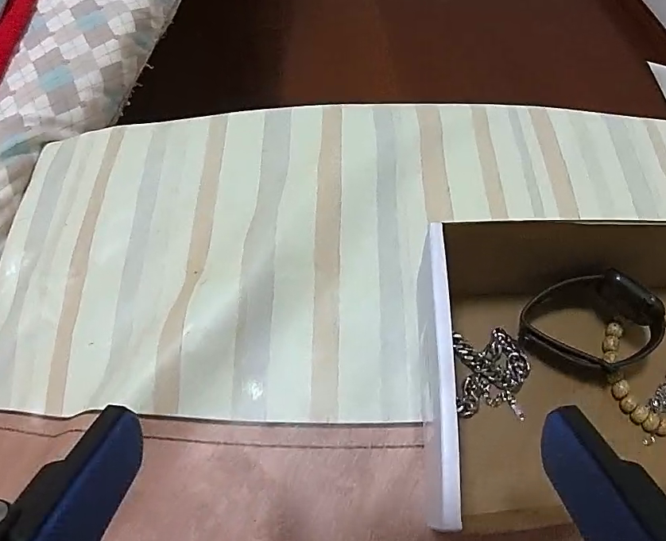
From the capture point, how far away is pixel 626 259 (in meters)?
0.213

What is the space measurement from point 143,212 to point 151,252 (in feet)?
0.103

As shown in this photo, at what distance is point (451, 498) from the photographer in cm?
14.5

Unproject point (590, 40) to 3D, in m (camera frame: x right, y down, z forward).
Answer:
(0.662, -0.593, 1.026)

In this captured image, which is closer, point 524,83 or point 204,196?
point 204,196

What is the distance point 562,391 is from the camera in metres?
0.224

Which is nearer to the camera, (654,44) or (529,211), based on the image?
(529,211)

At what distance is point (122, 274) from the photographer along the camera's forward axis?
0.273 m

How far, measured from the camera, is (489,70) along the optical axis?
974 mm

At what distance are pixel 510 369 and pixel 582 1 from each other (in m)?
1.365

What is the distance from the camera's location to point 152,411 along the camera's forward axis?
0.226 meters

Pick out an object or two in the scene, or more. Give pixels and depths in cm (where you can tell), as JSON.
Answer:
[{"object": "heavy silver chain", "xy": [485, 363]}, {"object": "open cardboard box", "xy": [442, 363], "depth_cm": 16.7}, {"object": "black watch band", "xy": [582, 314]}]

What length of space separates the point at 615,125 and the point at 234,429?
325 mm

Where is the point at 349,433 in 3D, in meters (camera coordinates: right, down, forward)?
(0.008, 0.078, 0.225)

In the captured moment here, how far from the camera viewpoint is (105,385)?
0.778 feet

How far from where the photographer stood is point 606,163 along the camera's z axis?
289 mm

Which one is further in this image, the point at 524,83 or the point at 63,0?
the point at 524,83

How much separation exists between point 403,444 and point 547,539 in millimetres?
88
